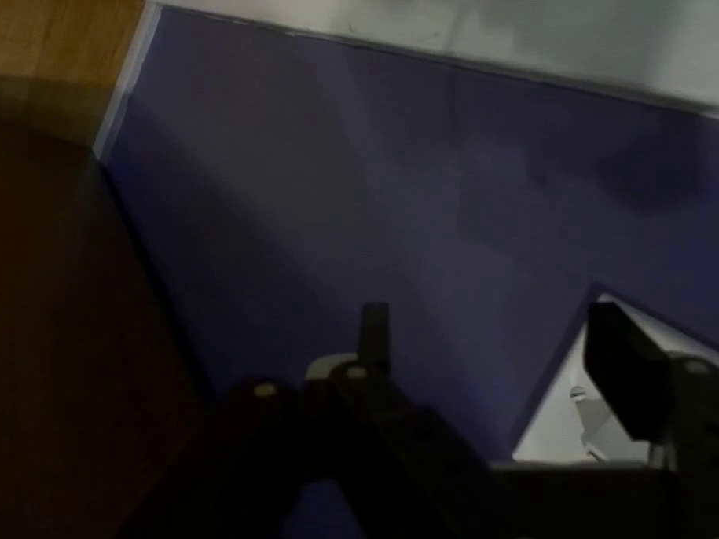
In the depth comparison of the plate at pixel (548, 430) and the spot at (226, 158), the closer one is the plate at pixel (548, 430).
